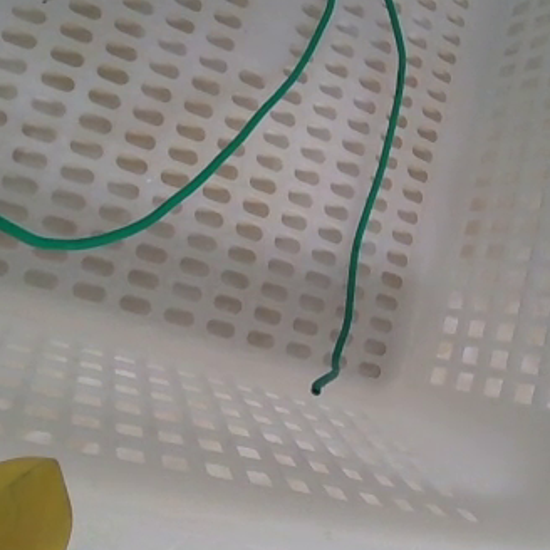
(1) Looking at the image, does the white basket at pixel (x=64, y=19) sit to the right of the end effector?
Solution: no
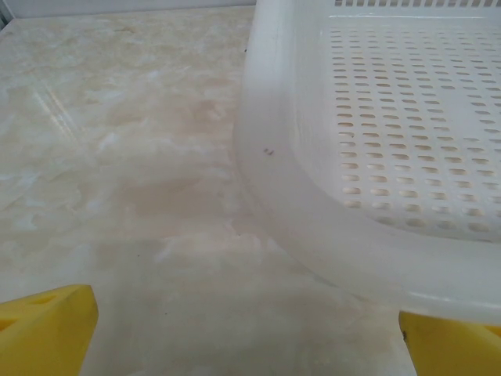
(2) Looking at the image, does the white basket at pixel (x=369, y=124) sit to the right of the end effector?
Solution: yes
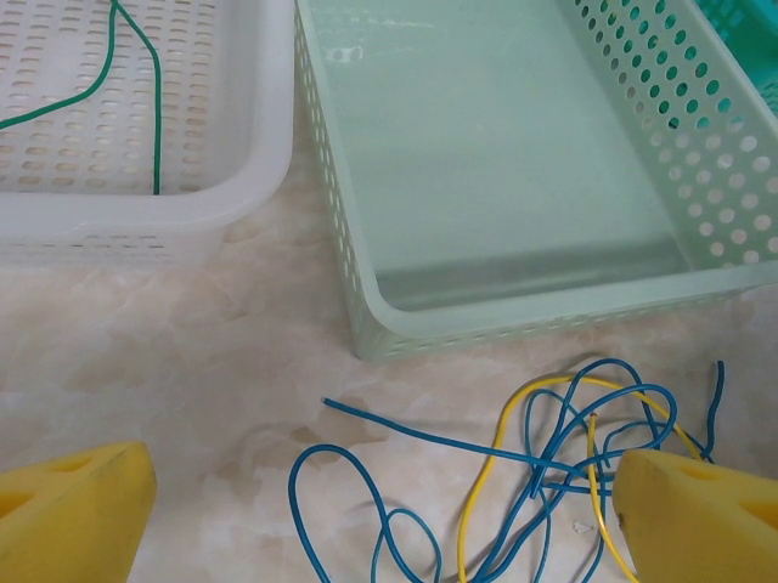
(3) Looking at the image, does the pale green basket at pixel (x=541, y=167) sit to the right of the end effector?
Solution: yes
